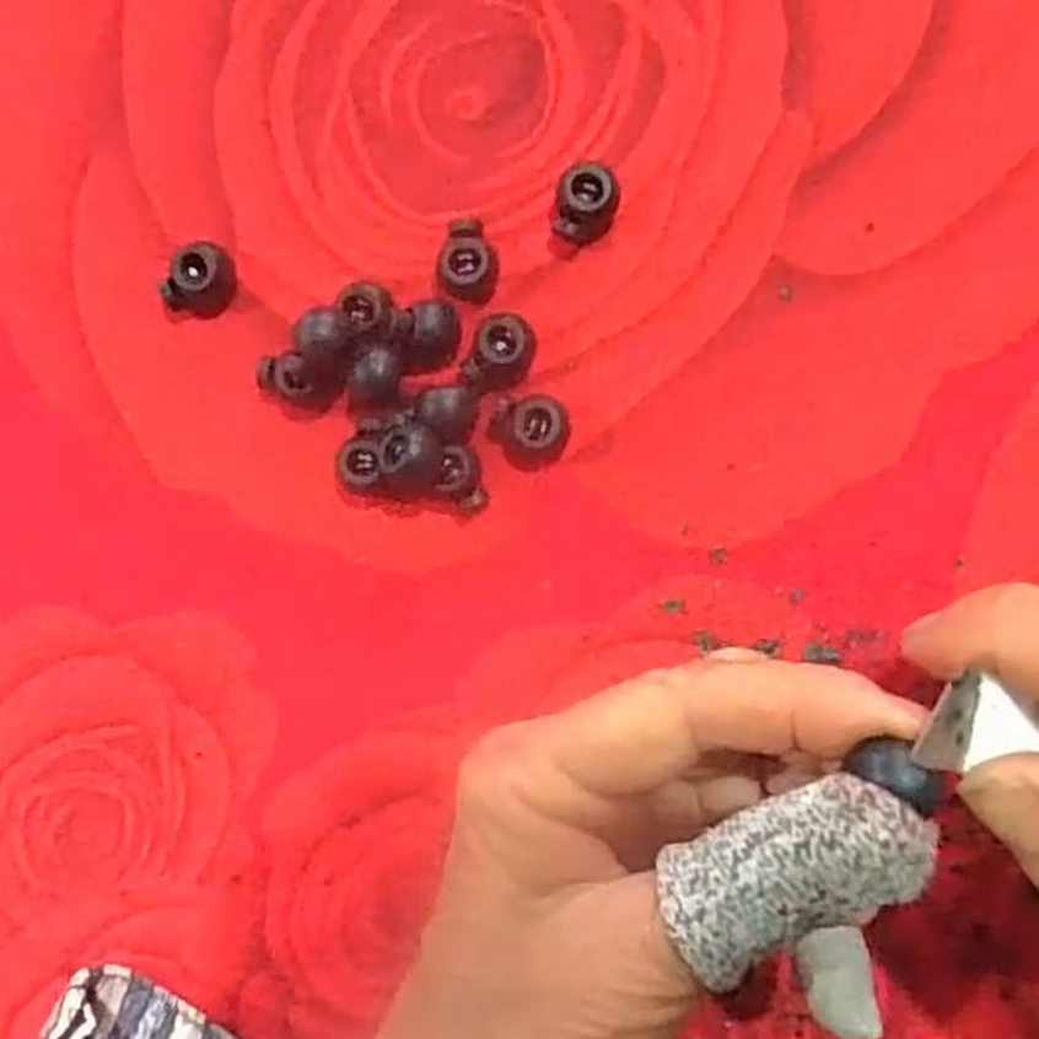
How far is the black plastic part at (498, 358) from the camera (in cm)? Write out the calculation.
Edges: (498, 313), (498, 390)
Actual size ≈ 1.9 cm
Size in pixels = 390 − 313 = 77 px
Focal length ≈ 990 px
Depth = focal length × actual size / size in pixels = 990 × 1.9 / 77 = 24.4 cm
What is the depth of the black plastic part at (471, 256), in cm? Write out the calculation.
Edges: (472, 217), (473, 305)
Actual size ≈ 2.2 cm
Size in pixels = √((473 − 472)² + (305 − 217)²) = 88 px
Depth = focal length × actual size / size in pixels = 990 × 2.2 / 88 = 24.8 cm
